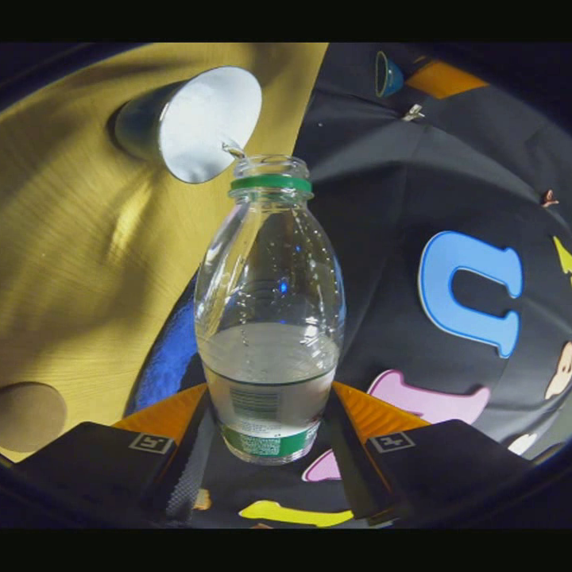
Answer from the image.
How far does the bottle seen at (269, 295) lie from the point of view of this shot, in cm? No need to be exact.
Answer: 9 cm
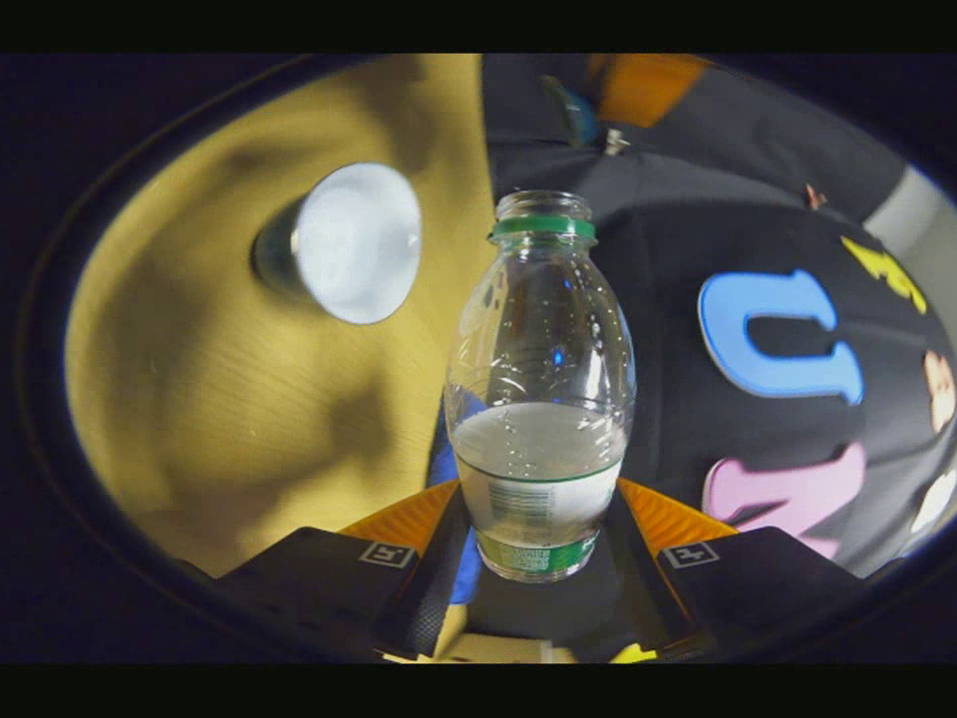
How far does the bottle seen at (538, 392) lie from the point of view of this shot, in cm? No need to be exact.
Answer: 9 cm
